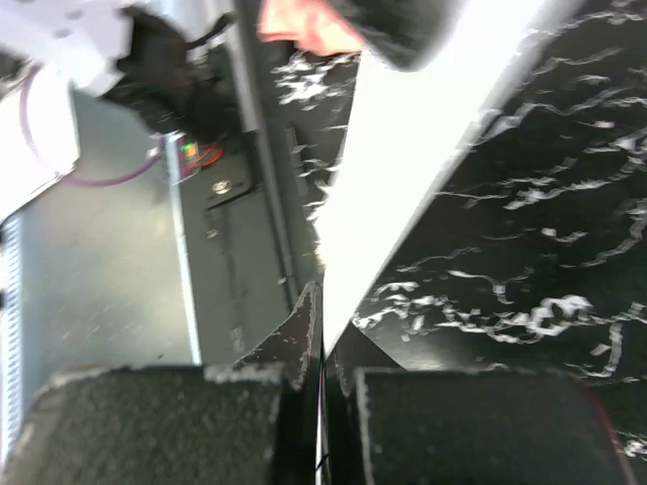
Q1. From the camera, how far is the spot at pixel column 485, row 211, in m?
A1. 0.326 meters

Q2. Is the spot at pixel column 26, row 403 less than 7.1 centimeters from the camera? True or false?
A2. true

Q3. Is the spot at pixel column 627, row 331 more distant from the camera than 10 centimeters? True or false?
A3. true

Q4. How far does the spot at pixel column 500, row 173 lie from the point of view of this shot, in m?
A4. 0.325 meters

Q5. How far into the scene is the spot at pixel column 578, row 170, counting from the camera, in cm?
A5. 30.0 centimeters

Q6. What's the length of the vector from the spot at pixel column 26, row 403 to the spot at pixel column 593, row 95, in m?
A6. 0.378 meters

